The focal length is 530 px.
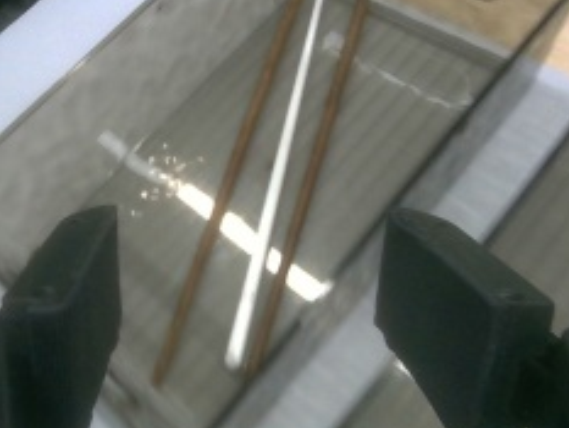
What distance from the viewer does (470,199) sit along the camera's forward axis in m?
0.275

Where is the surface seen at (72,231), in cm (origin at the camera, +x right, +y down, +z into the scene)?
(-3.5, 0.3, 8.3)

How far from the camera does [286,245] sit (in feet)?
0.880

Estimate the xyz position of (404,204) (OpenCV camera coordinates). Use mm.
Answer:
(43, -4, 207)

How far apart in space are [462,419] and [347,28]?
283 millimetres

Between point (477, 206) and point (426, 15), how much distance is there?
4.87 inches

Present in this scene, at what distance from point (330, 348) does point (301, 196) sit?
77 mm

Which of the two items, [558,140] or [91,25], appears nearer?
[558,140]

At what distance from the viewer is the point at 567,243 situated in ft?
0.850

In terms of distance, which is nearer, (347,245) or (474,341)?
(474,341)

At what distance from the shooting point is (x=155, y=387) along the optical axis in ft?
0.799

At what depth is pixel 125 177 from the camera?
0.958 feet

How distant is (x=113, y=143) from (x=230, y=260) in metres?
0.093

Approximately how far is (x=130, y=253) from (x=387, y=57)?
18.3cm

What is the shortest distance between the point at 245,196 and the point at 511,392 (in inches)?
8.40

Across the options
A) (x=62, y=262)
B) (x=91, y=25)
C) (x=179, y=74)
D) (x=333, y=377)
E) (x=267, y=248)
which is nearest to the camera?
(x=62, y=262)

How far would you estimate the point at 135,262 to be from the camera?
0.271 metres

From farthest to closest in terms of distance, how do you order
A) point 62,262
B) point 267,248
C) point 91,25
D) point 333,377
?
1. point 91,25
2. point 267,248
3. point 333,377
4. point 62,262

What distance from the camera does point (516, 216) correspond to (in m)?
0.266

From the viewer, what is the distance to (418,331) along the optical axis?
91mm

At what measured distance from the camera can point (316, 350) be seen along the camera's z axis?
0.814 feet

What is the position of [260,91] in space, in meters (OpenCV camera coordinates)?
(-0.015, -0.070, 0.307)
